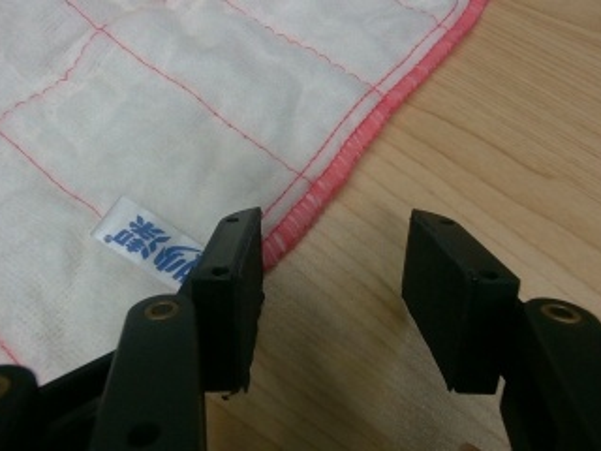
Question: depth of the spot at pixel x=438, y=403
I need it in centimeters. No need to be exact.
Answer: 10 centimeters

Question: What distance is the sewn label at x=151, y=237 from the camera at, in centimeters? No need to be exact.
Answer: 11 centimeters

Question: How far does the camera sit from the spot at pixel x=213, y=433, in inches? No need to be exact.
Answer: 4 inches

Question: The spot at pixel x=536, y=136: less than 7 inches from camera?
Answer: yes

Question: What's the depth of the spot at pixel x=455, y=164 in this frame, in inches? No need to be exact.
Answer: 5 inches

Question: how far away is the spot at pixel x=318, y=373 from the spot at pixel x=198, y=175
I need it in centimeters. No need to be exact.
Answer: 7 centimeters

